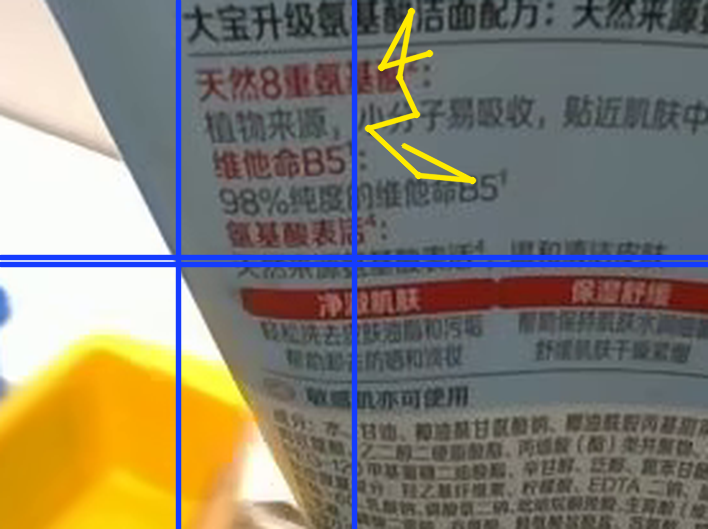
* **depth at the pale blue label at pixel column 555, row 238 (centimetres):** 7.4
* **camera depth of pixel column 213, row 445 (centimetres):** 39.8
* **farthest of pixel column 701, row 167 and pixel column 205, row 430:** pixel column 205, row 430
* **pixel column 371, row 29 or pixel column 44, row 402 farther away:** pixel column 44, row 402
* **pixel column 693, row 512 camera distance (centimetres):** 9.2
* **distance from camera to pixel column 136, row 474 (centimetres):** 42.9
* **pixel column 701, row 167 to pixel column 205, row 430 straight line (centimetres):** 34.5
